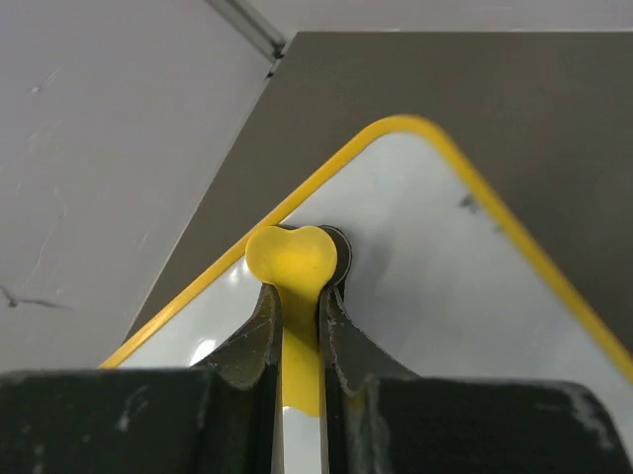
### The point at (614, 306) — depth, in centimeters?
Around 20.9cm.

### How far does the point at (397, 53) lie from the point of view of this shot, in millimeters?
Around 372mm.

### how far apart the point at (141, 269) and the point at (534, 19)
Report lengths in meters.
Around 0.558m.

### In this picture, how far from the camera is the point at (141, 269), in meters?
Around 0.580m.

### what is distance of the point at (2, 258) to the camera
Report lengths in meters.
Around 0.469m.

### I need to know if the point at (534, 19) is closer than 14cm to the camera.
No.

